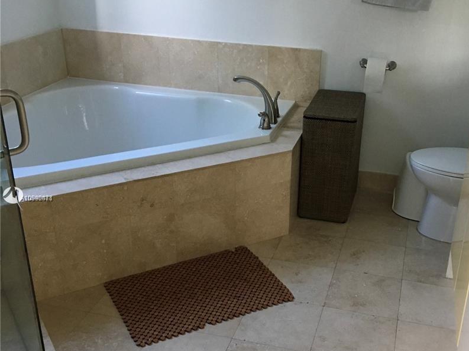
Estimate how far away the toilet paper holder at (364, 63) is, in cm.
320.5
